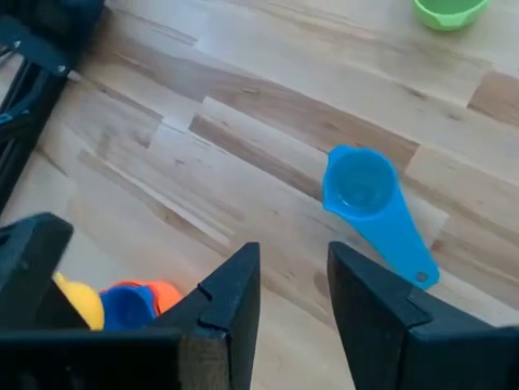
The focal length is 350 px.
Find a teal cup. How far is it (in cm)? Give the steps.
Position in the image: (361, 189)
Endpoints: (328, 158), (427, 248)
Size in the image = √((427 − 328)² + (248 − 158)²) = 134 px
Real size ≈ 11.0 cm
Distance = focal length × real size ÷ size in the image = 350 × 11.0 ÷ 134 = 28.7 cm
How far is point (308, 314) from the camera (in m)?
0.33
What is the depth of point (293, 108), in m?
0.36
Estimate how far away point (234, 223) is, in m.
0.37
